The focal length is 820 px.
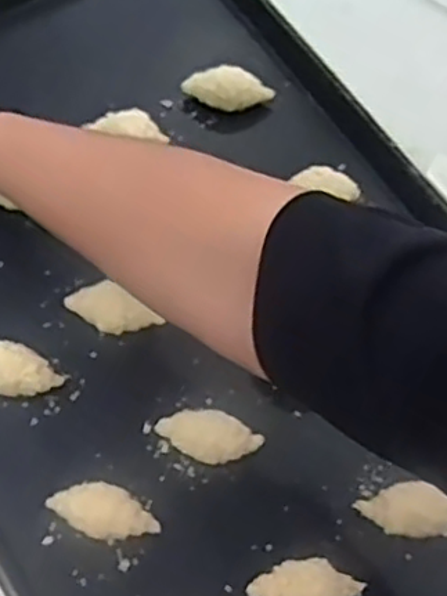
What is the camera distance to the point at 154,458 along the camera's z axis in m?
0.54

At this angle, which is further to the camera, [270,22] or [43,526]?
[270,22]

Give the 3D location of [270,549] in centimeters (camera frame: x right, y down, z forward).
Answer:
(3.1, 16.4, 52.5)

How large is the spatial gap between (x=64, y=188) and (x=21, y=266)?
0.469ft

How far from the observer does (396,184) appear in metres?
0.64

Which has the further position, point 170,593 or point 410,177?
point 410,177

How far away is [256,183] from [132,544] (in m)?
0.24

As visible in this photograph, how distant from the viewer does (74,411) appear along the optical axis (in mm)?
553

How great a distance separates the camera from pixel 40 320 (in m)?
0.58

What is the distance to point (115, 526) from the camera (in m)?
0.50

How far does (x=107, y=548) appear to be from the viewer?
1.680 ft

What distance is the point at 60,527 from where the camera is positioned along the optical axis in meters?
0.51

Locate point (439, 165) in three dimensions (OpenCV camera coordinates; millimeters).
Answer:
(186, -114, 737)

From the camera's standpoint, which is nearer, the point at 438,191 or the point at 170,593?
the point at 170,593

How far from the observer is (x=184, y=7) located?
0.74 meters

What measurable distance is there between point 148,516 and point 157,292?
15.0 centimetres

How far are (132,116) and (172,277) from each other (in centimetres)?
22.9

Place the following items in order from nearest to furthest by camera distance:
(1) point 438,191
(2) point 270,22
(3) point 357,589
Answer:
(3) point 357,589, (1) point 438,191, (2) point 270,22

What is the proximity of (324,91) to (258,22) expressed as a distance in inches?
4.00

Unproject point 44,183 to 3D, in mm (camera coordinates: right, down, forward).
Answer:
(-106, -68, 482)

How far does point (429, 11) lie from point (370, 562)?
1.810 ft

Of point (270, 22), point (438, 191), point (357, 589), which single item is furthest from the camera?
point (270, 22)

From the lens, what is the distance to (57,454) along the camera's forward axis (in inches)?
21.05
